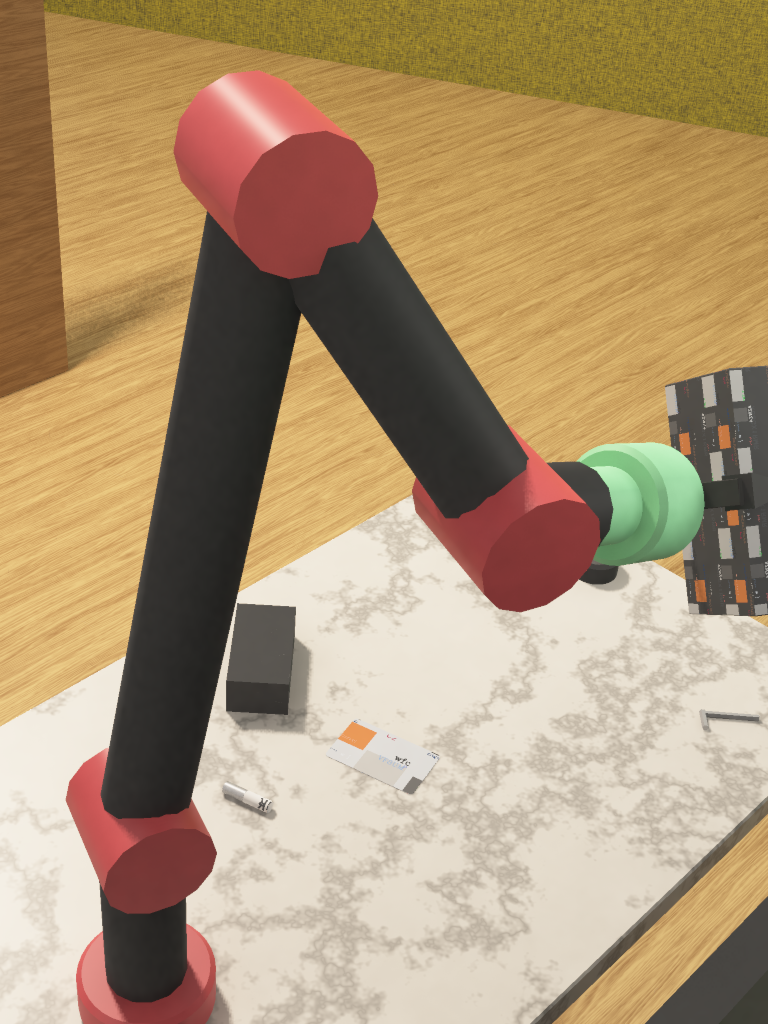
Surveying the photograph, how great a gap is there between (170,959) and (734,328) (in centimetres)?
275.3

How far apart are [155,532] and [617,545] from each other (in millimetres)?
287

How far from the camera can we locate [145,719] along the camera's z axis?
0.867 meters

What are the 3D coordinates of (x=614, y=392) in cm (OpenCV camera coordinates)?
(50.3, -26.1, 318.7)

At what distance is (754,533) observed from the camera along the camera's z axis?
98.9 cm

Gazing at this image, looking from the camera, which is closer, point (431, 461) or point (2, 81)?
point (431, 461)

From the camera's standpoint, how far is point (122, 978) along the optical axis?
1.002 metres

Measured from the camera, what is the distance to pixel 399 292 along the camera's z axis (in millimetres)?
734

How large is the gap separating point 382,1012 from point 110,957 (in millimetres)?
205

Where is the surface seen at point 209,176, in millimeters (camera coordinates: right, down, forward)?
(-83, -160, 698)

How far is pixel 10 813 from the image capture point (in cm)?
118.6

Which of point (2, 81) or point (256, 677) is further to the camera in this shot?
point (2, 81)

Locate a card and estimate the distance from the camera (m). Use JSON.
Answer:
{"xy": [383, 756], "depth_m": 1.265}

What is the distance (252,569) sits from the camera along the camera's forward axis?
2606 mm

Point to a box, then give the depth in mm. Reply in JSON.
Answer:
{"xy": [717, 447], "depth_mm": 1012}

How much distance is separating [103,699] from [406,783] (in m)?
0.282

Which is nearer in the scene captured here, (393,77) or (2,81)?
(2,81)

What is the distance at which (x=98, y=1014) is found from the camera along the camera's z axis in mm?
1005

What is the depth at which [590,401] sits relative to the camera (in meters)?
3.150
